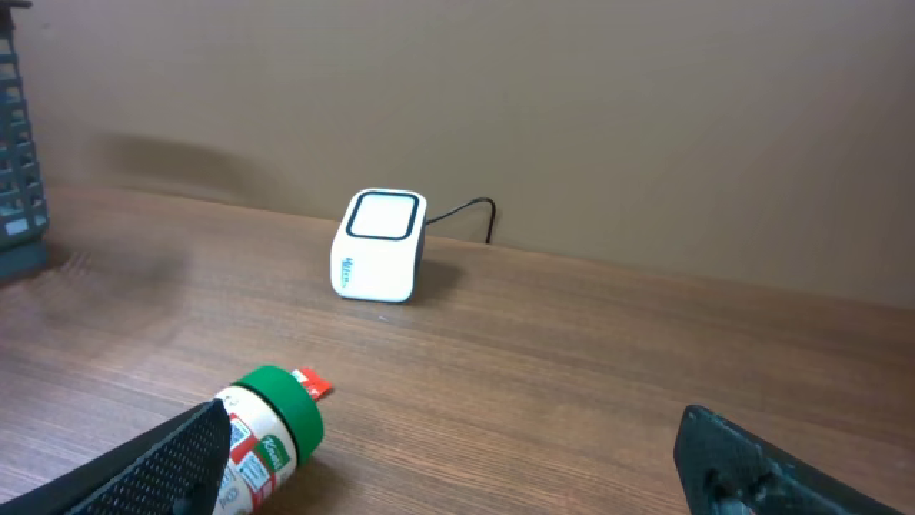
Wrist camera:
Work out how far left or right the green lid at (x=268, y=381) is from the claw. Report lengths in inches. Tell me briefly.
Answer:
I'd say 4.2 inches left.
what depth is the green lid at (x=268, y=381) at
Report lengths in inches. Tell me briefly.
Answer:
It's 10.3 inches away.
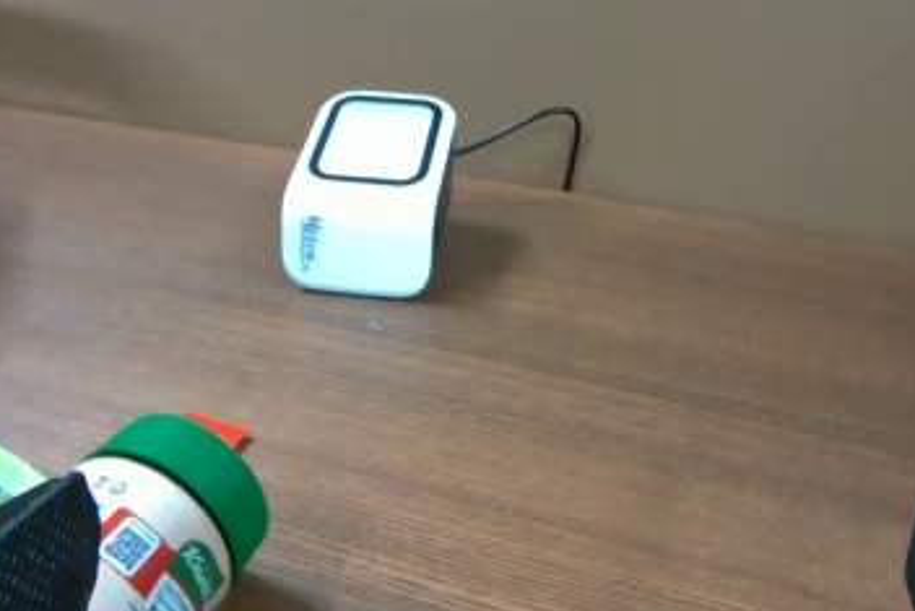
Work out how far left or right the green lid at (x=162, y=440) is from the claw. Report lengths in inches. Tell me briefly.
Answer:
I'd say 4.2 inches left.
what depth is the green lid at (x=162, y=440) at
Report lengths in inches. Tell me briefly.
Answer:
It's 10.4 inches away.
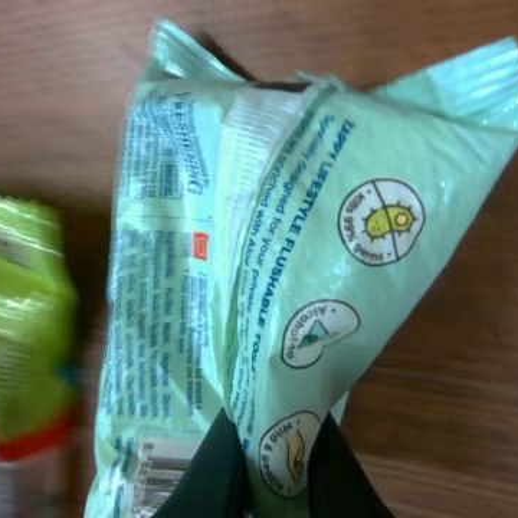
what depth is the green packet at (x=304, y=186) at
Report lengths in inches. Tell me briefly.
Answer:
It's 3.0 inches away.
